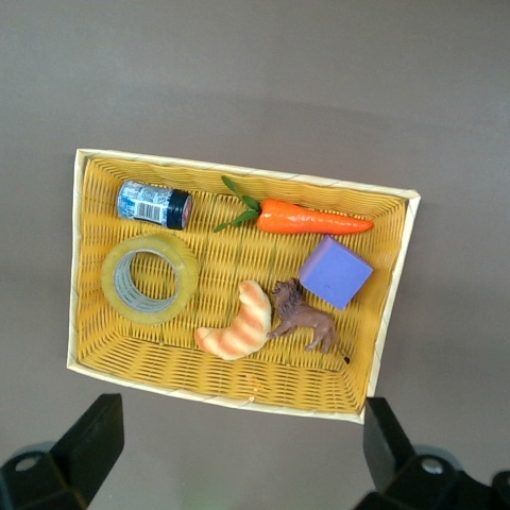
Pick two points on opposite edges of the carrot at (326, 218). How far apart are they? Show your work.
Real size ≈ 15.3 cm
Edge pixels: (249, 208), (372, 225)
Apparent size = √((372 − 249)² + (225 − 208)²) = 124 px
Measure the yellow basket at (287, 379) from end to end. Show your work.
Real size ≈ 38.2 cm
Edge pixels: (72, 265), (391, 307)
Apparent size = √((391 − 72)² + (307 − 265)²) = 322 px
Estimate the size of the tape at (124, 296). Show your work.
Real size ≈ 11.4 cm
Edge pixels: (102, 279), (197, 279)
Apparent size = 197 − 102 = 95 px
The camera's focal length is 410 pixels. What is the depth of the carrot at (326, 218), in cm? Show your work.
Depth = focal length × real size ÷ apparent size = 410 × 15.3 ÷ 124 = 50.6 cm
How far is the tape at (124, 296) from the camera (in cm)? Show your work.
Depth = focal length × real size ÷ apparent size = 410 × 11.4 ÷ 95 = 49.2 cm
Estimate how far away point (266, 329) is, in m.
0.526
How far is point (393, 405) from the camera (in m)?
0.577
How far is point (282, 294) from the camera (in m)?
0.519
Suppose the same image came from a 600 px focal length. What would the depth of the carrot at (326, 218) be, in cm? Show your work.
Depth = focal length × real size ÷ apparent size = 600 × 15.3 ÷ 124 = 74.0 cm
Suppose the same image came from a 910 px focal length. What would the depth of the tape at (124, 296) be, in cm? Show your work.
Depth = focal length × real size ÷ apparent size = 910 × 11.4 ÷ 95 = 109.2 cm
